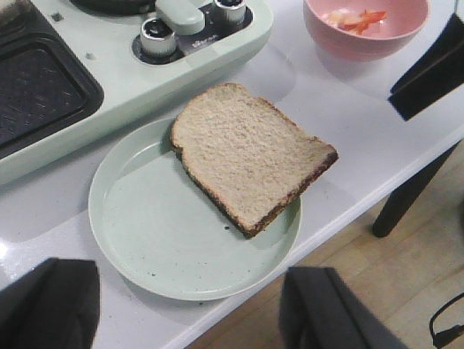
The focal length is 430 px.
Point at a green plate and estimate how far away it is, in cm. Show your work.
Pixel: (156, 226)
Endpoints: (99, 167), (270, 275)
Size in the image = √((270 - 99)² + (275 - 167)²) = 202 px
Actual size ≈ 17.6 cm
Depth = focal length × actual size / size in the image = 430 × 17.6 / 202 = 37.5 cm
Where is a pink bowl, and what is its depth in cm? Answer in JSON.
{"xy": [404, 17], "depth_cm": 49.6}
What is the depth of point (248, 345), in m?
1.09
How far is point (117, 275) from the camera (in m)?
0.36
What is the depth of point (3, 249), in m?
0.37
